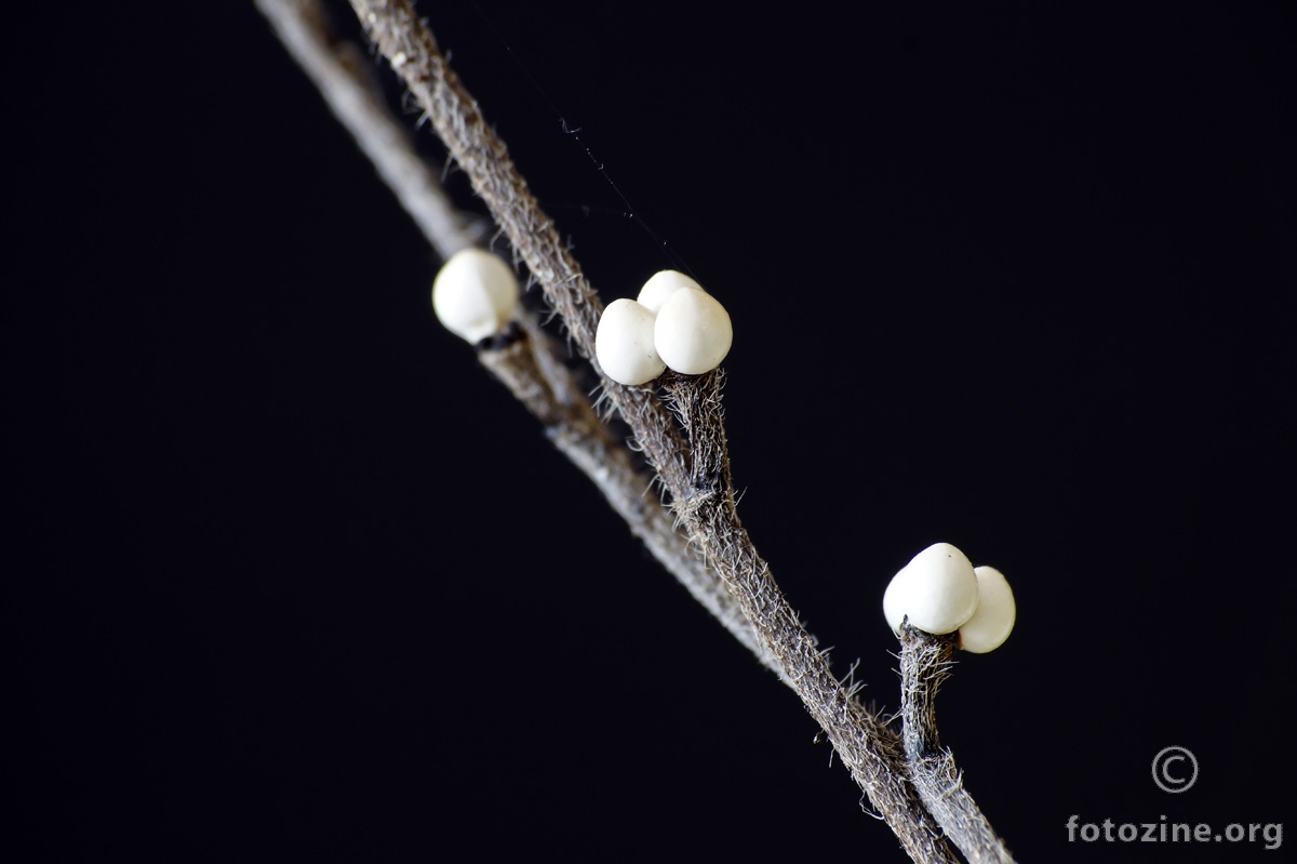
> wondering how long the side twig near x=932, y=755 is
The longest side of the side twig near x=932, y=755 is approximately 1.0 centimetres.
> To pick up the side twig near x=932, y=755, how wide is it across?
The real-world width of the side twig near x=932, y=755 is close to 0.2 centimetres.
